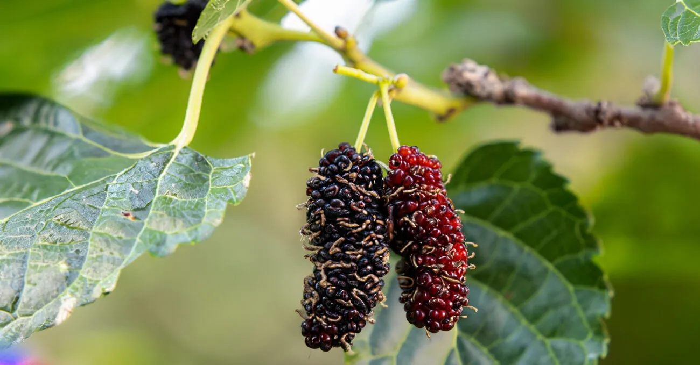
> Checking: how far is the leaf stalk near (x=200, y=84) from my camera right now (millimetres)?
Close to 91mm.
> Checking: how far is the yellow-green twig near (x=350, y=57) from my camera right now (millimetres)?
Close to 106mm.
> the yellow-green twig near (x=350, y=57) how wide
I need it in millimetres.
About 4mm across.
